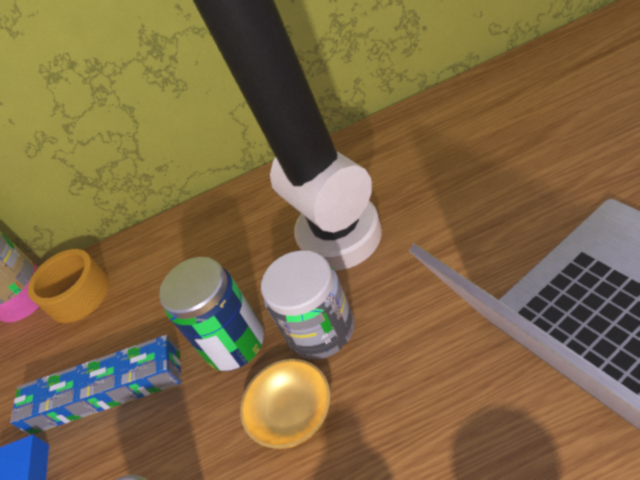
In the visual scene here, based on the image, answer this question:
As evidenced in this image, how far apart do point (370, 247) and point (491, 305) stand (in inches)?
11.96

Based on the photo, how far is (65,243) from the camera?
2.820 feet

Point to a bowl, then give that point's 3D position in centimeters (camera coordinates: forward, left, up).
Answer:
(285, 404), at (59.5, 3.7, -17.5)

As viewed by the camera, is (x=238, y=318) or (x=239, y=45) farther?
(x=238, y=318)

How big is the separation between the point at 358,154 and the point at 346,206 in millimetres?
218

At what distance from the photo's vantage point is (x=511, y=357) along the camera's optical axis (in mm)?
566

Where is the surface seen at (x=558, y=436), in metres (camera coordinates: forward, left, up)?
(0.506, -0.216, -0.178)

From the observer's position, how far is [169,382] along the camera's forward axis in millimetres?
646

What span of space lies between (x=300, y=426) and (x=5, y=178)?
1.725 ft

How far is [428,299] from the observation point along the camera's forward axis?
2.092ft

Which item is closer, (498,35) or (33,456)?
(33,456)

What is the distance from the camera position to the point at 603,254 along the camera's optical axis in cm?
60.1

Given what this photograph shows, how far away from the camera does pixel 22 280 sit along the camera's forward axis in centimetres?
77.7

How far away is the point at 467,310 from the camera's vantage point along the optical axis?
61.5 centimetres

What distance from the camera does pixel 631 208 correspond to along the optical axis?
0.630 meters

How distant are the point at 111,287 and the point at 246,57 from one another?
0.440 metres

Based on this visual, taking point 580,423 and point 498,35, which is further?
point 498,35

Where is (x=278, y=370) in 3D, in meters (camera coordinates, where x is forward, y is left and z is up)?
(0.607, 0.045, -0.142)
